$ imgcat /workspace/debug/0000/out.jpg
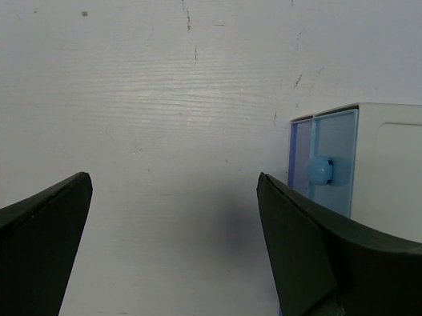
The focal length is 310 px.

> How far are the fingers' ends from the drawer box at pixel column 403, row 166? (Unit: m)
0.116 metres
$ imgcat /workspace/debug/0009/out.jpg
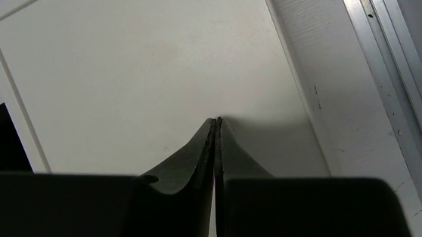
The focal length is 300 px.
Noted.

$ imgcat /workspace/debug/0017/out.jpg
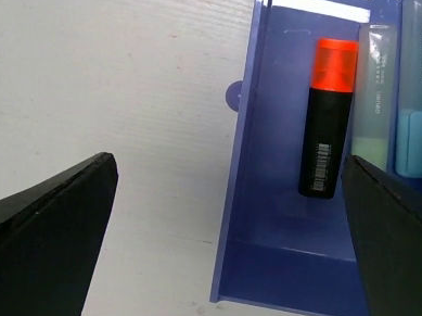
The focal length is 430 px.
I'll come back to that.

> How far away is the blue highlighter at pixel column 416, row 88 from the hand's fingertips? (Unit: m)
0.171 metres
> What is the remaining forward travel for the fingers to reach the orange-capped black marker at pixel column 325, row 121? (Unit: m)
0.088 metres
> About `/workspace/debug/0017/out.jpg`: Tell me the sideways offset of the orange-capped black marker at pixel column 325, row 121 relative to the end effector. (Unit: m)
0.056 metres to the right
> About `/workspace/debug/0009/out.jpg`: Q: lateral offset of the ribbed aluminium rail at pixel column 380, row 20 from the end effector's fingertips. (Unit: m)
0.154 metres to the right
